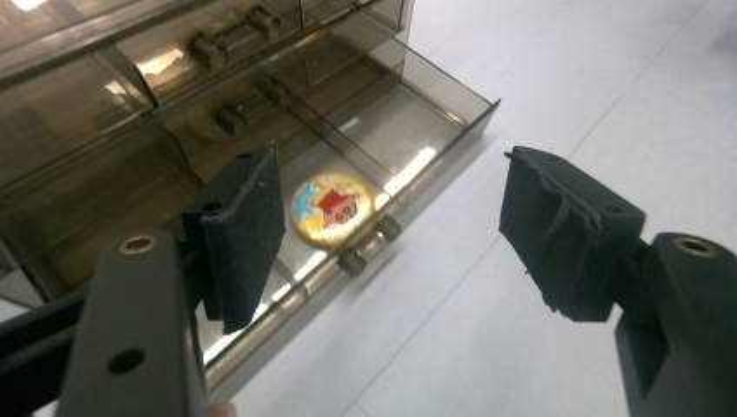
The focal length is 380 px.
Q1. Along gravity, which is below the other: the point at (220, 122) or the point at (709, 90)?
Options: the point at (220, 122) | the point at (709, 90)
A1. the point at (709, 90)

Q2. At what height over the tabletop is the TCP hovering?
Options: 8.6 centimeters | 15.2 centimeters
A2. 8.6 centimeters

